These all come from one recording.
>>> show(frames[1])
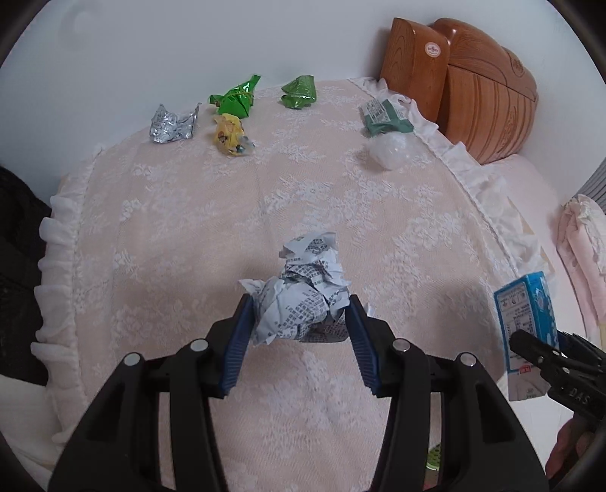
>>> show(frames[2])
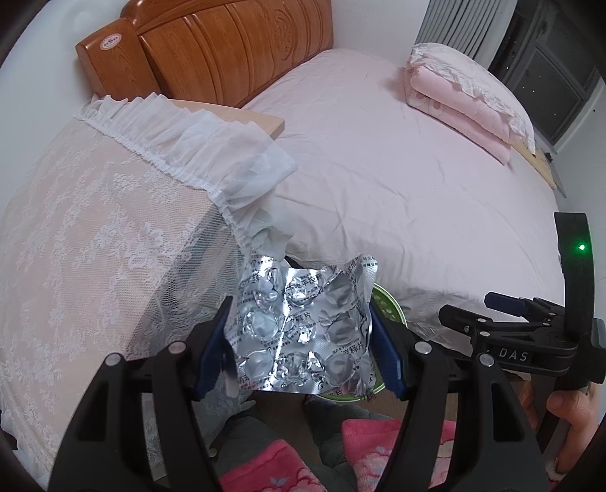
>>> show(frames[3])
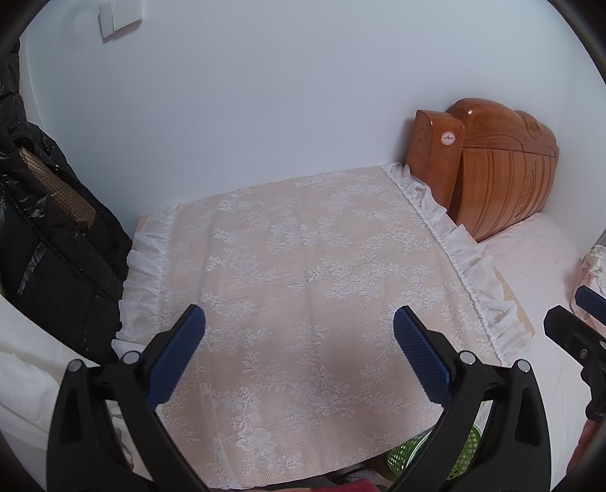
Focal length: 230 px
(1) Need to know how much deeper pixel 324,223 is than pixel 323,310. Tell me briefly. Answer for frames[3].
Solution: by 0.121 m
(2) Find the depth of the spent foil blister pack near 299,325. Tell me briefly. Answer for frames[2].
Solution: Looks like 0.098 m.
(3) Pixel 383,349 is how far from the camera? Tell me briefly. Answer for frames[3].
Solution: Approximately 0.294 m.
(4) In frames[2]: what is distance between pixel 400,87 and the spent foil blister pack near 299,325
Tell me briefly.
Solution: Best guess: 1.352 m.
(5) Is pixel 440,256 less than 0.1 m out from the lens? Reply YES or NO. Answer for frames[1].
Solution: NO
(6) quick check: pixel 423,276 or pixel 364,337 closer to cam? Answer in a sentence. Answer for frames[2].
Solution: Pixel 364,337 is closer to the camera.
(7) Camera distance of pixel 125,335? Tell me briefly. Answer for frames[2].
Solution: 0.149 m from the camera.
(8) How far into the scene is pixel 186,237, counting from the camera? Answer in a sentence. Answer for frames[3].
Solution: The depth is 0.450 m.
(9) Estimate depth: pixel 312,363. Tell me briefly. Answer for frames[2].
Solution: About 0.089 m.
